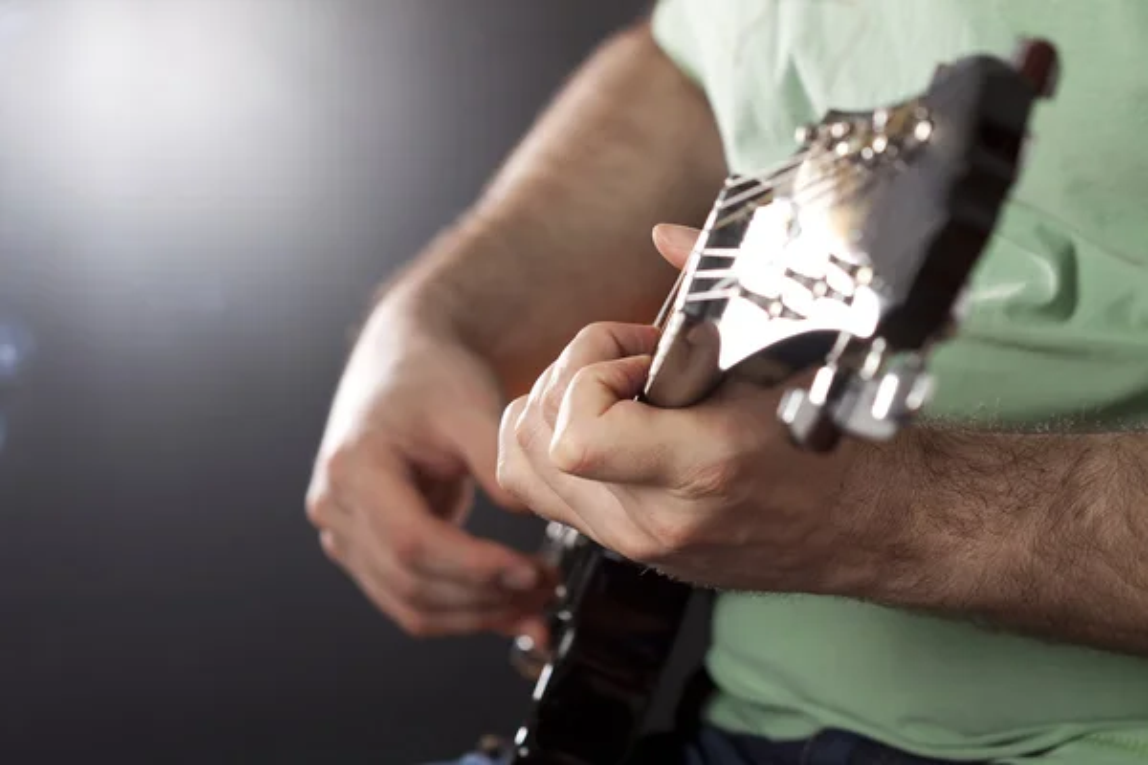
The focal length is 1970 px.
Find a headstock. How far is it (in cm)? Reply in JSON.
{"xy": [852, 251], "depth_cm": 59.0}
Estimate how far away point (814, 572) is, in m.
0.682
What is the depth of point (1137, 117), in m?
0.767
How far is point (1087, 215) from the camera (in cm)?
78.4
